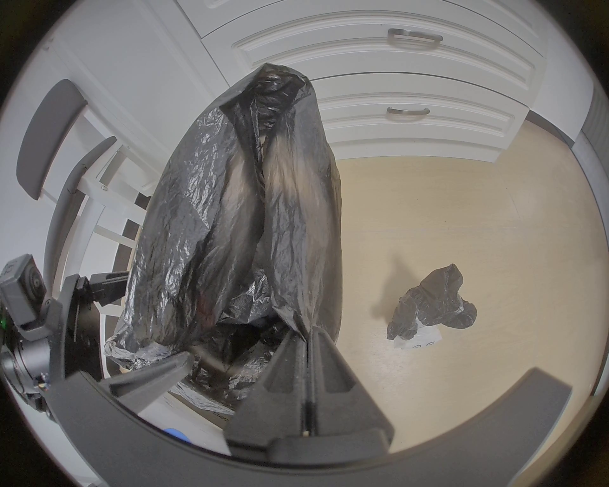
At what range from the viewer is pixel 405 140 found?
377 mm

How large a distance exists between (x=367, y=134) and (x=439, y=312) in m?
0.44

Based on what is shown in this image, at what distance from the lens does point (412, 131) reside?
0.34 metres

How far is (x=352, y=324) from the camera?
0.33 metres

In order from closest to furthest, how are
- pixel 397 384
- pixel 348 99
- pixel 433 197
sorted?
1. pixel 397 384
2. pixel 348 99
3. pixel 433 197

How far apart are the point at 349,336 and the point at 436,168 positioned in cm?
53.9

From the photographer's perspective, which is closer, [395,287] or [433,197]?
[395,287]

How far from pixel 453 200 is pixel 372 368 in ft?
1.57

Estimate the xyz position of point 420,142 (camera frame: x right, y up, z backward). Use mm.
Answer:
(341, 297, -371)

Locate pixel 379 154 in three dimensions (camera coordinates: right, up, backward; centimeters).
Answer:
(23.4, 27.8, -44.7)

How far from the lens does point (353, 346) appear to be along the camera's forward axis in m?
0.31

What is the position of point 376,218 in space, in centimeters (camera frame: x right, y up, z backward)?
(18.5, 6.6, -39.8)

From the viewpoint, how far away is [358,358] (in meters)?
0.30

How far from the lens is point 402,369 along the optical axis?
26.6 cm

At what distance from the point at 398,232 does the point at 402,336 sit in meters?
0.24

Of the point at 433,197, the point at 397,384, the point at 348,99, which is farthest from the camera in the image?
the point at 433,197

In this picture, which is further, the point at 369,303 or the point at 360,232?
the point at 360,232

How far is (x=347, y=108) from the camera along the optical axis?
31.9cm

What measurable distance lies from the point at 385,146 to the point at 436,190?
195 mm

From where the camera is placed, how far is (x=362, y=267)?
0.37 metres

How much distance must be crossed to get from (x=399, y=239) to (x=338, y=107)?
350 millimetres

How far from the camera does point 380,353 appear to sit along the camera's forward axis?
292 mm

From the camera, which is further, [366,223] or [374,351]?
[366,223]
